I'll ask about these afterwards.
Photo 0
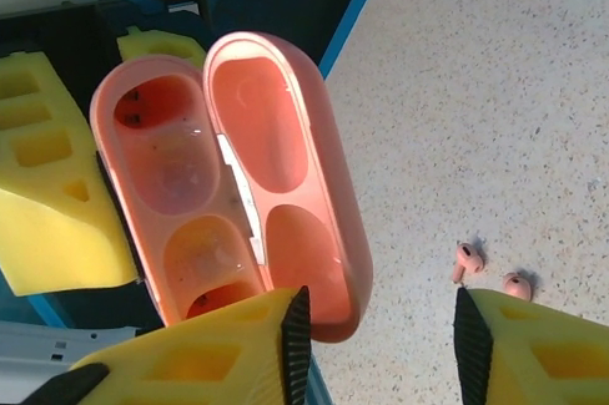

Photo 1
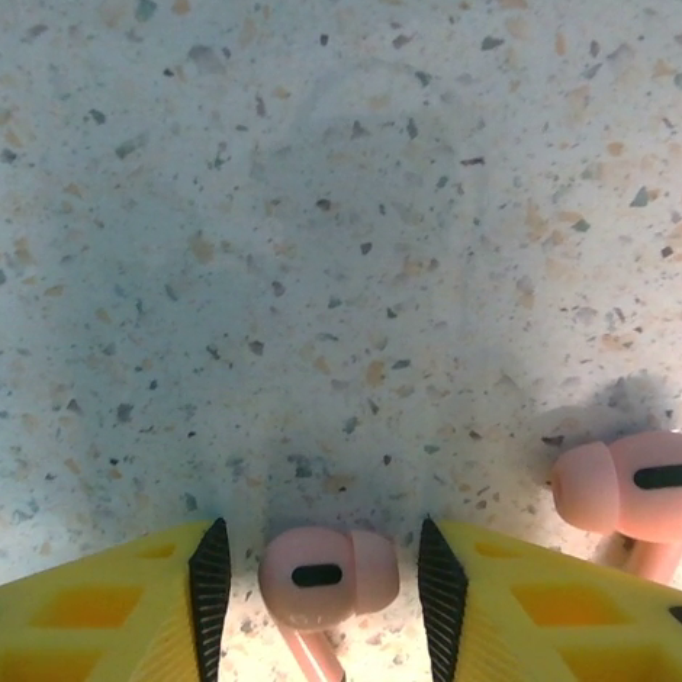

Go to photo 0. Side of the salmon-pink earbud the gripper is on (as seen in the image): left
